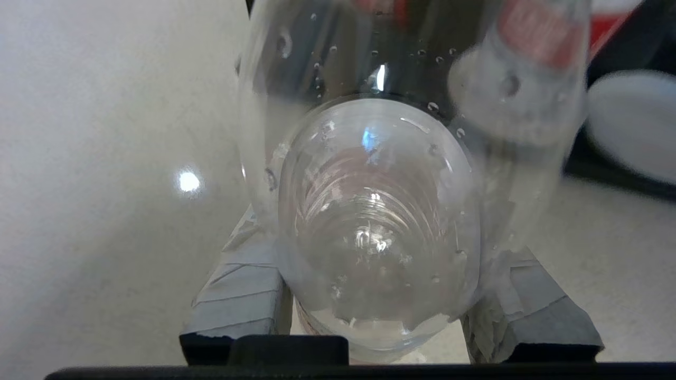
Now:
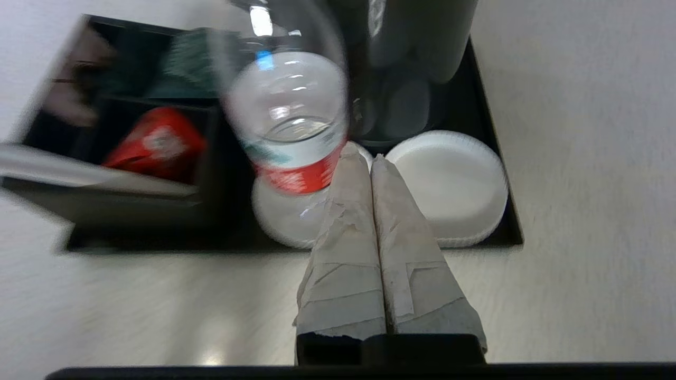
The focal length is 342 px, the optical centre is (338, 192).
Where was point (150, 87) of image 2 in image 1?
out of view
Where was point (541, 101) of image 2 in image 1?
out of view
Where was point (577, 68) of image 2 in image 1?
out of view
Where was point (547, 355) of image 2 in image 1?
out of view
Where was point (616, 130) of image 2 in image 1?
out of view
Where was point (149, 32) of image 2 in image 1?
out of view
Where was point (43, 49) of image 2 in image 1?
out of view
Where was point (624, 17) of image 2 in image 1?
out of view
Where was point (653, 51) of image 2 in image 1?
out of view
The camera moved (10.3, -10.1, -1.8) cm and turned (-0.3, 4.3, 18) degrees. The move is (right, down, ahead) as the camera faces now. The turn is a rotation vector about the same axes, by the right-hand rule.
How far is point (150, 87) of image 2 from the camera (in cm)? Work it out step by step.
In image 1: out of view, so can't triangulate
Depth ≈ 27.4 cm
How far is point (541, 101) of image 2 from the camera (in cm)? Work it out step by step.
In image 1: out of view, so can't triangulate
Depth ≈ 31.7 cm
